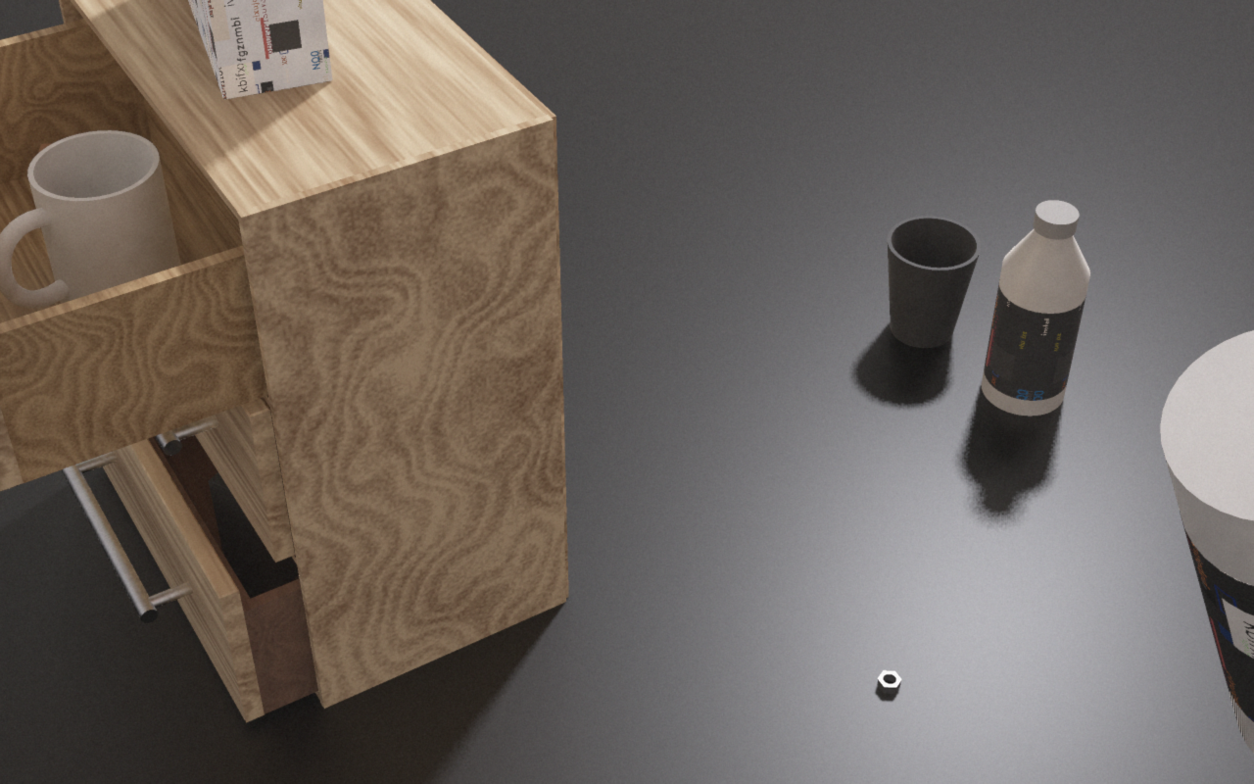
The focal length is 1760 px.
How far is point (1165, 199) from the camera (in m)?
1.533
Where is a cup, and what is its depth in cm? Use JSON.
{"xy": [926, 289], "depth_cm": 132.9}
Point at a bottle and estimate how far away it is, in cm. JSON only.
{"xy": [1036, 315], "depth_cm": 125.4}
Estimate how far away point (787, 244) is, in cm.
148.0
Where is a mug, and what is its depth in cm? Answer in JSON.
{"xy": [93, 225], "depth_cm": 94.1}
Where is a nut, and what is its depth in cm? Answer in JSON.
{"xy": [889, 677], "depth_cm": 111.7}
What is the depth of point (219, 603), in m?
1.013
